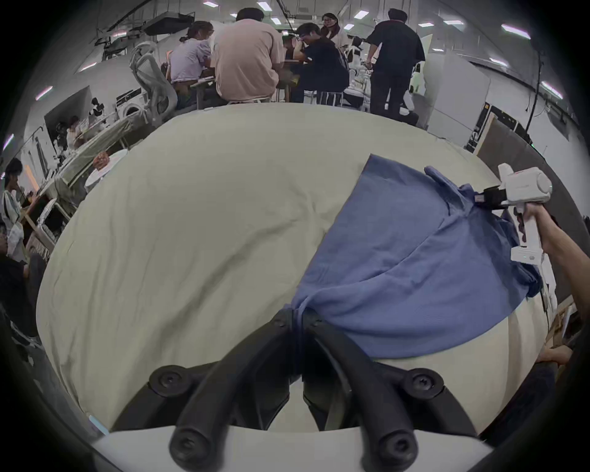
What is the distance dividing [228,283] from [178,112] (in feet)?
5.22

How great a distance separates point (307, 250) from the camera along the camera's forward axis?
0.680 ft

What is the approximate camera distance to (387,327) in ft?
0.44

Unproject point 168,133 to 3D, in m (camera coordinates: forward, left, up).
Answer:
(0.518, 0.530, 0.432)

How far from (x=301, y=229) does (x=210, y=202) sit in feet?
0.50

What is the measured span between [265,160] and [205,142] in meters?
0.23

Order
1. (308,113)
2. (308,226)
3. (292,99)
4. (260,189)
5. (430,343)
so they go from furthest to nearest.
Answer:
(292,99) → (308,113) → (260,189) → (308,226) → (430,343)

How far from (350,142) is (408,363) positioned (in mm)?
488

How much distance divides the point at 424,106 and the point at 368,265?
3.69m

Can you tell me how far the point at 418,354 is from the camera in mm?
126

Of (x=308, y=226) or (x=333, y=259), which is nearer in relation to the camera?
(x=333, y=259)

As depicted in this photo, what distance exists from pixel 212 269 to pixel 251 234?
6.6 centimetres

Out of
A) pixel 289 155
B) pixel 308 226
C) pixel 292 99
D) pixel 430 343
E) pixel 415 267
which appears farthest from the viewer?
pixel 292 99

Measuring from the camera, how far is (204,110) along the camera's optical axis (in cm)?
69.8

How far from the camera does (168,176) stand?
308 mm

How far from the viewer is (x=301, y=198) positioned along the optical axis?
0.27 m

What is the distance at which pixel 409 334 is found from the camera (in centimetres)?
13.2

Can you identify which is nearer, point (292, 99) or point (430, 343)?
point (430, 343)

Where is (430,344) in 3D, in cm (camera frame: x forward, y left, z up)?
(12.8, -14.6, -11.7)

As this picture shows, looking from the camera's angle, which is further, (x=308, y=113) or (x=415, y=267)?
(x=308, y=113)

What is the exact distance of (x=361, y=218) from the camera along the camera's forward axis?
23.5 cm

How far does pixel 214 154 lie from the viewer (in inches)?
14.09

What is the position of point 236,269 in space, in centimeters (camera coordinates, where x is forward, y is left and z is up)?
(18.7, 6.6, -3.7)
